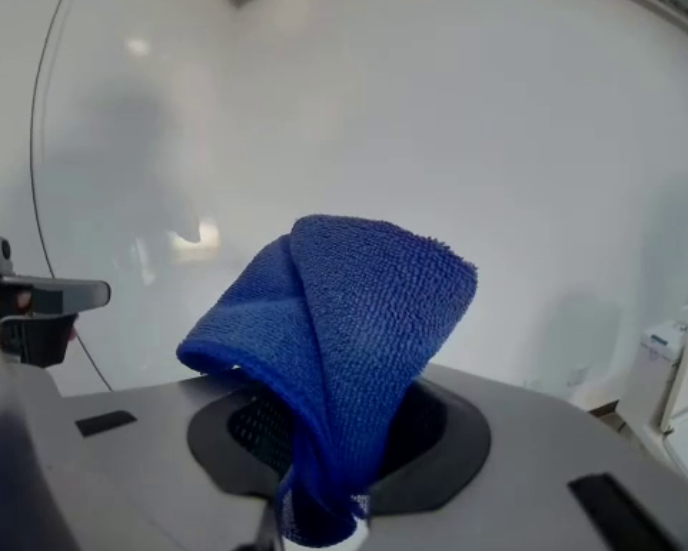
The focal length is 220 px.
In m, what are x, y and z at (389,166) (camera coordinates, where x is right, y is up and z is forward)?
(0.162, 0.380, 0.690)

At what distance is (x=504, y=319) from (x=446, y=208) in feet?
1.588

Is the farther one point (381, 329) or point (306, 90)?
point (306, 90)

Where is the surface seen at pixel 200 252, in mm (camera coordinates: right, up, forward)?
(-570, 81, 766)

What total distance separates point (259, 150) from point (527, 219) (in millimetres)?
1080

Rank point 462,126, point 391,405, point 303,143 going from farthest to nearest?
point 303,143 → point 462,126 → point 391,405

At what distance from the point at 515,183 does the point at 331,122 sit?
2.340 ft

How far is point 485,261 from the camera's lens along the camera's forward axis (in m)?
0.691

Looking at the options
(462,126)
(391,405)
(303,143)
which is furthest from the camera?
(303,143)

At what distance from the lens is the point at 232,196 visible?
0.808 m

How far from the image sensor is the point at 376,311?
3.13 inches

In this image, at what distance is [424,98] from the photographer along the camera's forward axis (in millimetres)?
593

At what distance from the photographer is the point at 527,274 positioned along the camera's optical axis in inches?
25.89

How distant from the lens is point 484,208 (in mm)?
648

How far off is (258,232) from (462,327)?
0.907 meters

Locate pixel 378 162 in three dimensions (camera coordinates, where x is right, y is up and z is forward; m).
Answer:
(0.123, 0.399, 0.695)

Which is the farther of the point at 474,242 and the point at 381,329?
the point at 474,242

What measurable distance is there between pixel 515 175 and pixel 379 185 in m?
0.495

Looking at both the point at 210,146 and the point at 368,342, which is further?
the point at 210,146

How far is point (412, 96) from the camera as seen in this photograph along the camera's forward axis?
0.601 m

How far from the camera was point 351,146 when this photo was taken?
0.701 metres

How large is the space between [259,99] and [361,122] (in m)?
0.483

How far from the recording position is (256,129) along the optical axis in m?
0.762
